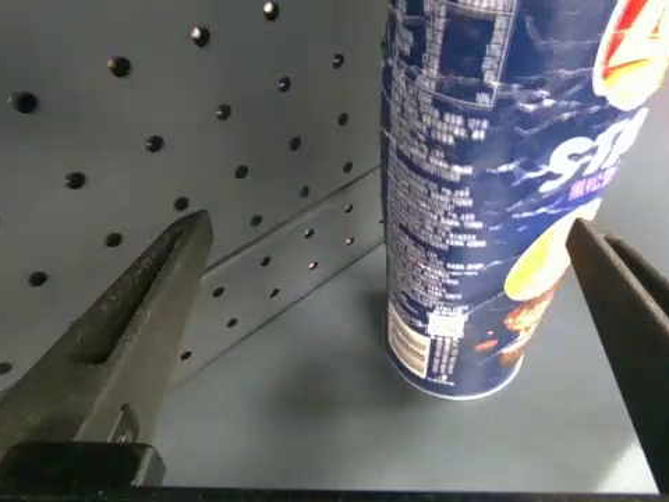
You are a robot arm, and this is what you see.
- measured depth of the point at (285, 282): 21.6 cm
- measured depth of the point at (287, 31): 14.8 cm
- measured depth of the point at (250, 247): 18.9 cm
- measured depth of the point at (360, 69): 17.6 cm
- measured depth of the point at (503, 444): 18.4 cm
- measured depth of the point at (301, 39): 15.2 cm
